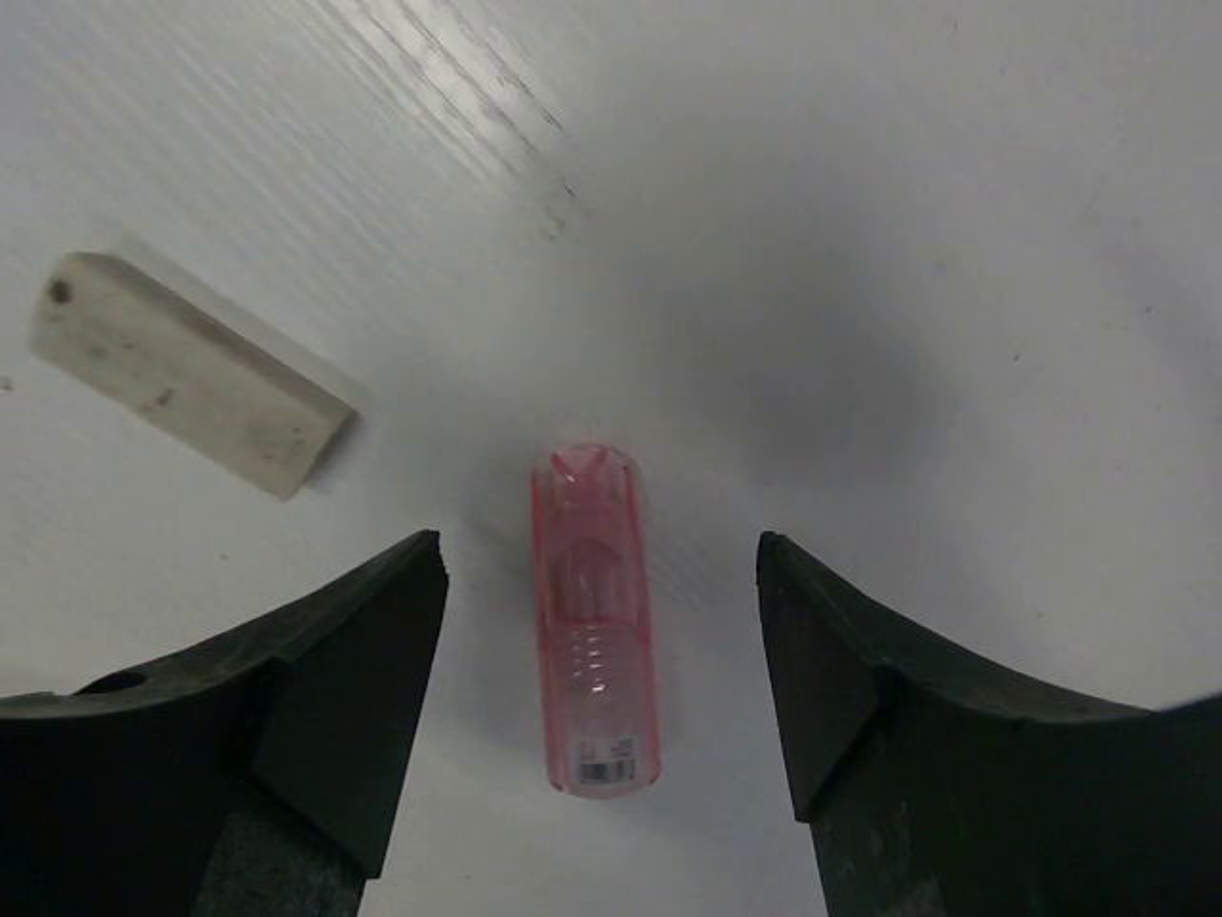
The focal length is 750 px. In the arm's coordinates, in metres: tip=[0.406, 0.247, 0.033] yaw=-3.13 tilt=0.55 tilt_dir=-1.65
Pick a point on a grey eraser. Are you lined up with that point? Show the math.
Grey eraser: pixel (117, 329)
Spot straight below the gripper: (598, 536)
Error right in the image ≈ -0.086 m
Error up in the image ≈ 0.044 m
Image right, in the arm's axes = (cos(yaw), sin(yaw)) = (cos(-3.13), sin(-3.13)) = (-1.000, -0.012)
Image up, in the arm's axes = (-sin(yaw), cos(yaw)) = (0.012, -1.000)
Move = error right × image right + error up × image up = -0.086 × (-1.000, -0.012) + 0.044 × (0.012, -1.000) = (0.087, -0.043) m
Goal = tip + move = (0.406, 0.247) + (0.087, -0.043) = (0.493, 0.204) m
Length of the move = √(0.087² + (-0.043)²) = 0.097 m
Lined up (within 0.02 m)? 0.097 ≥ 0.02, so no
